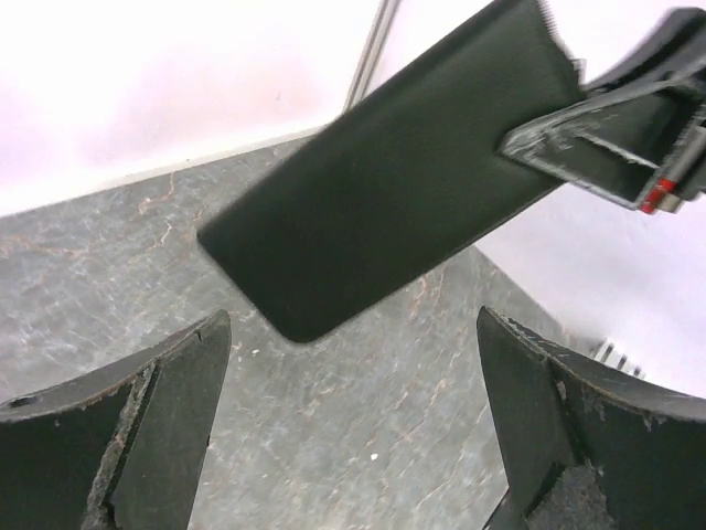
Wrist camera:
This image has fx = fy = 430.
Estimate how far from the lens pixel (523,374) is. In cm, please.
About 10.9 cm
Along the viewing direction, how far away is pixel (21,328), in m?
About 0.497 m
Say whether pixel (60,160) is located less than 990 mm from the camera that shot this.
Yep
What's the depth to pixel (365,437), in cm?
About 55.3 cm
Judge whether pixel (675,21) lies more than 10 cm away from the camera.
Yep
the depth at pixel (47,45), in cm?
About 50.9 cm
